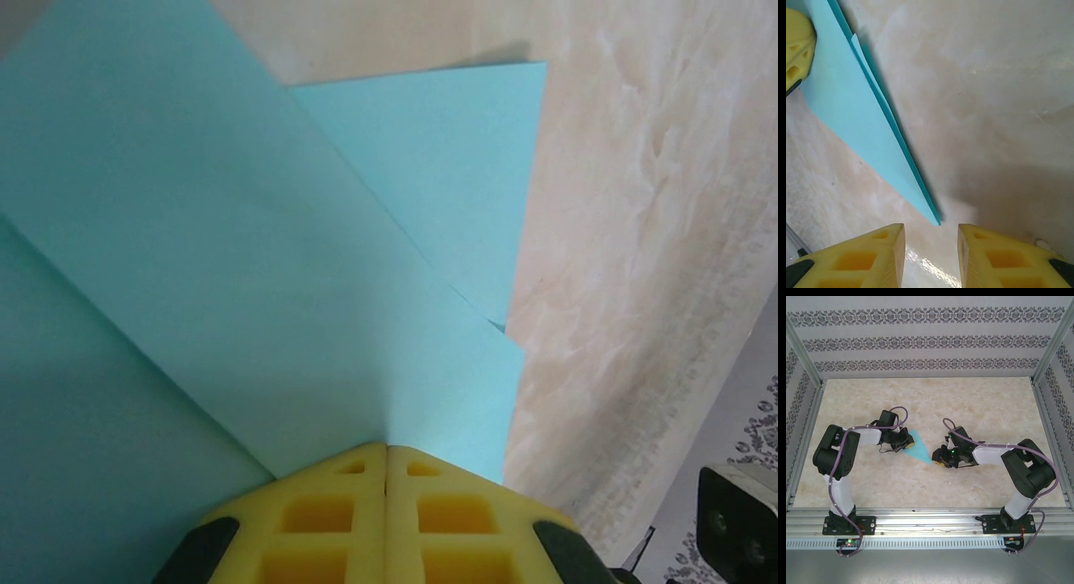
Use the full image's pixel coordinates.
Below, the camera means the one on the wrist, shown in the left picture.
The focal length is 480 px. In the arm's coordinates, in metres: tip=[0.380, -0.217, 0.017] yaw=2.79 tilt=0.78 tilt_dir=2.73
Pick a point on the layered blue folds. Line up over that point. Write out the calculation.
Layered blue folds: at (304, 243)
Spot straight below the gripper: (377, 464)
Offset right in the picture ≈ -0.014 m
Offset up in the picture ≈ 0.051 m
Picture right, in the arm's axes = (cos(yaw), sin(yaw)) = (cos(2.79), sin(2.79)) = (-0.939, 0.344)
Picture up, in the arm's axes = (-sin(yaw), cos(yaw)) = (-0.344, -0.939)
Move = offset right * picture right + offset up * picture up = -0.014 * (-0.939, 0.344) + 0.051 * (-0.344, -0.939) = (-0.004, -0.053) m
Goal = tip + move = (0.380, -0.217) + (-0.004, -0.053) = (0.376, -0.270) m
Distance to move = sqrt((-0.004)^2 + (-0.053)^2) = 0.053 m
Lined up before the move (within 0.02 m)? 0.053 >= 0.02, so no
